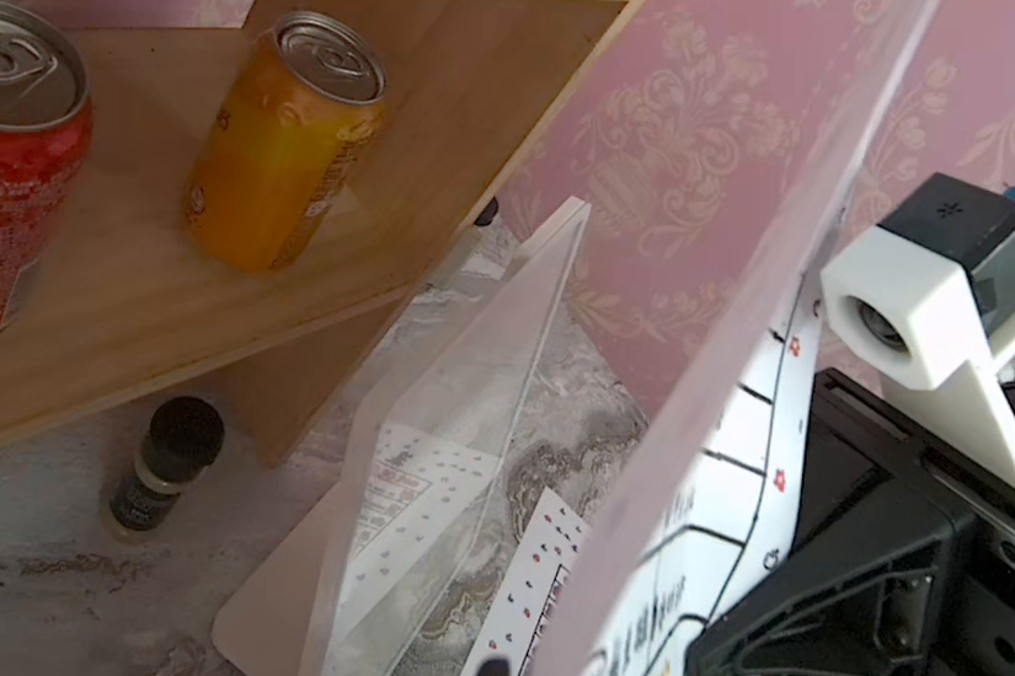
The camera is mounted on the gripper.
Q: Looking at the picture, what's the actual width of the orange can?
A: Probably around 2.4 inches.
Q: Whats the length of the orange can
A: I'd put the orange can at 4.7 inches.
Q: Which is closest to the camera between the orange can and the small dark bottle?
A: The orange can sits closer.
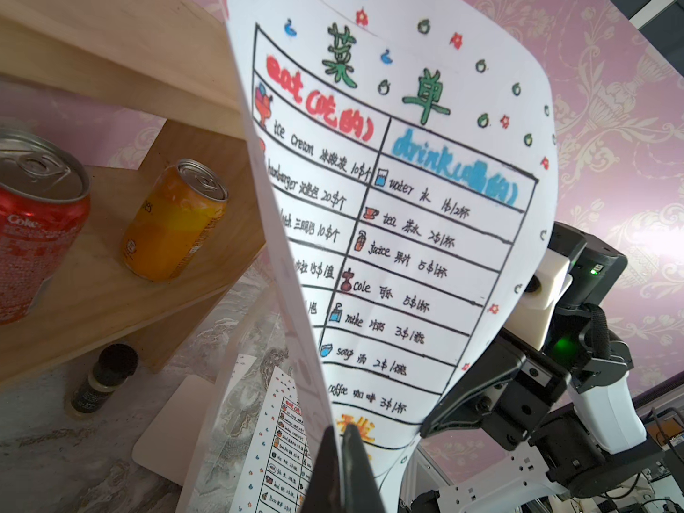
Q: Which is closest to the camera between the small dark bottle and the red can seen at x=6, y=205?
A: The red can sits closer.
